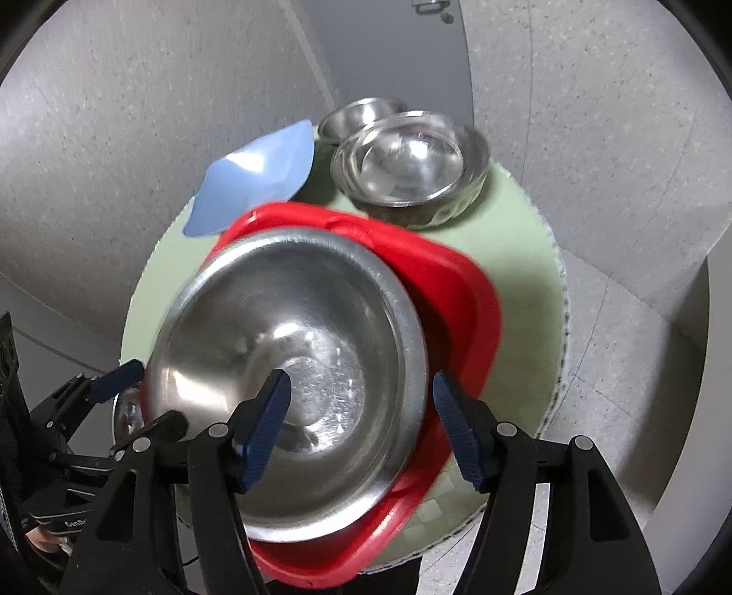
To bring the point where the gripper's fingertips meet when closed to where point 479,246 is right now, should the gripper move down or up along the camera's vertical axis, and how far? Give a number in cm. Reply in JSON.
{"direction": "up", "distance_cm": 8.8}

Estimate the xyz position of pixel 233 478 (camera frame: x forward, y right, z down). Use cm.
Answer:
(6.0, -3.3, 4.8)

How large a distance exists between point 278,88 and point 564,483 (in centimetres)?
169.8

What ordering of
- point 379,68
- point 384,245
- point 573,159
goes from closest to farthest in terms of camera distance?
point 384,245 < point 573,159 < point 379,68

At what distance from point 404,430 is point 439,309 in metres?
0.094

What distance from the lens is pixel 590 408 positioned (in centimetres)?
82.7

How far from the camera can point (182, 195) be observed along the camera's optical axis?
110.7 cm

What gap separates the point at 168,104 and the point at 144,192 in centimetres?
41.1

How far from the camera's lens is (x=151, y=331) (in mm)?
341

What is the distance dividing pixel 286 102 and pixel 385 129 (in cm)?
139.6

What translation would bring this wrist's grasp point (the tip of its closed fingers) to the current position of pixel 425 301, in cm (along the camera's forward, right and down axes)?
(6.1, 4.4, -3.4)

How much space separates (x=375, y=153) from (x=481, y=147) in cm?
10.8

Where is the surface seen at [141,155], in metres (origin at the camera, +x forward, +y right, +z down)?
(0.851, -0.932, -0.613)

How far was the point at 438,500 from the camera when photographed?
17.4 cm

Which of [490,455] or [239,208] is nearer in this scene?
[490,455]

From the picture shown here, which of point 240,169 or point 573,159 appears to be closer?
point 240,169

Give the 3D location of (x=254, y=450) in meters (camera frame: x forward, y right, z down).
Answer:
(0.072, -0.031, 0.045)

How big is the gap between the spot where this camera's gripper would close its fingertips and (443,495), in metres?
0.139

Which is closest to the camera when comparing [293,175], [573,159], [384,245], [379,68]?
[384,245]

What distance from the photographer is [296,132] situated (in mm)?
372

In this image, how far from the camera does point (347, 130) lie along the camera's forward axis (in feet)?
1.134

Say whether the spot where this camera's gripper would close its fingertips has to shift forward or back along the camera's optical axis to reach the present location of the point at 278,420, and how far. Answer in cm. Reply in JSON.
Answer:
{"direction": "back", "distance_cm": 3.6}

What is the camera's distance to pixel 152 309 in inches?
14.08

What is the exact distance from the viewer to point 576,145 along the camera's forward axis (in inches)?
29.72

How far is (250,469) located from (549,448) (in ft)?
0.297

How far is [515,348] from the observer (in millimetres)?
213
